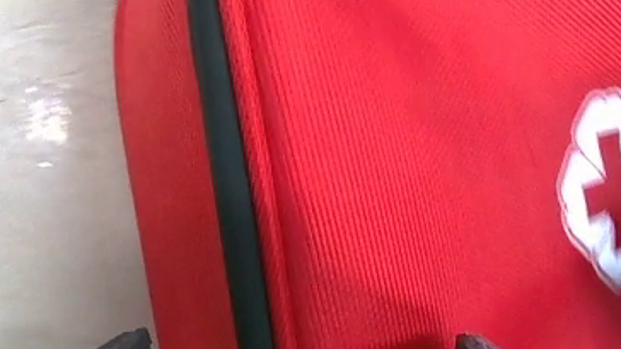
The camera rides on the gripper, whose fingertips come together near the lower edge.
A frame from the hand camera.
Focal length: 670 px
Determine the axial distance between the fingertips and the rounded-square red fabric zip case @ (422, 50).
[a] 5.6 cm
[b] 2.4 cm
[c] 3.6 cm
[a]
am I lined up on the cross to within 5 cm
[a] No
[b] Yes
[a]
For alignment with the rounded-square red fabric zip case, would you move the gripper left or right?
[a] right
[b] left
[a]
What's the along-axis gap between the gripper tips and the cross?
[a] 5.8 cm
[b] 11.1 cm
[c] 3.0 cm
[a]
